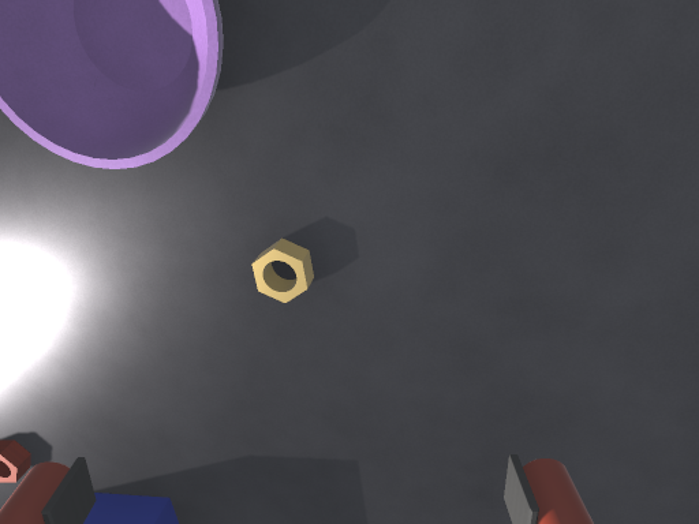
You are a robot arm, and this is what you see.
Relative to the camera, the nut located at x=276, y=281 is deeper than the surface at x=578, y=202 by 2.9 cm.
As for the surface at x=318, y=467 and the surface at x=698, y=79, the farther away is the surface at x=318, y=467.
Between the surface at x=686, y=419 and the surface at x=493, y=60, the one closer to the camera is the surface at x=493, y=60.
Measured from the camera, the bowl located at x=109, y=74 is 17.8 cm away.
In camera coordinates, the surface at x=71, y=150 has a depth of 16.4 cm.
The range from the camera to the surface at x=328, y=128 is 17.6 cm.
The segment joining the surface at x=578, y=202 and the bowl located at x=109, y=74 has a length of 16.1 cm.
